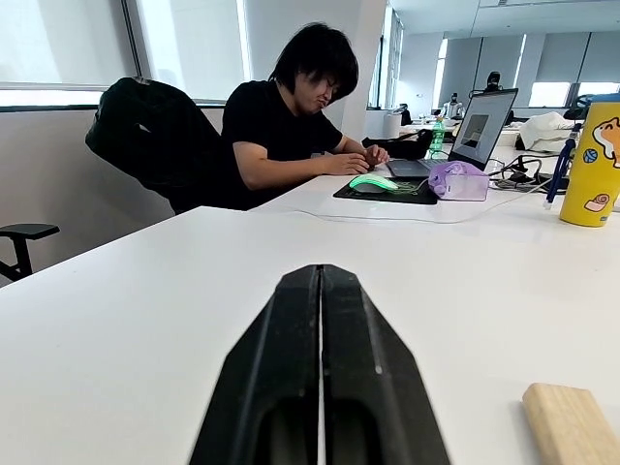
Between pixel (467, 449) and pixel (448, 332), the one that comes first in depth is pixel (467, 449).
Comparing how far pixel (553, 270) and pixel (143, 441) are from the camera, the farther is pixel (553, 270).
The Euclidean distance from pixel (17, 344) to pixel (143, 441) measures 167 mm.
